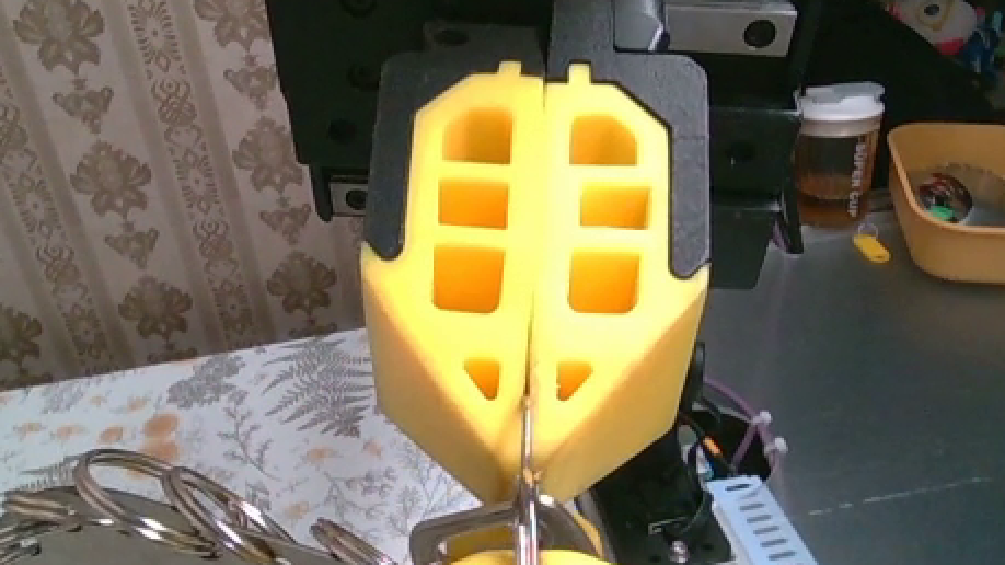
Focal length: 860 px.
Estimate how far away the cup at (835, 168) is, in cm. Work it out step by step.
Actual size: about 14.5 cm
Edge pixels: (831, 227), (843, 83)
Size in the image = sqrt((843 - 831)^2 + (227 - 83)^2) = 144 px
Depth = focal length * actual size / size in the image = 860 * 14.5 / 144 = 86.6 cm
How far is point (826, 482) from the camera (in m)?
0.59
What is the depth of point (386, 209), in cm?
12.3
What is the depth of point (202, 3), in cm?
69.6
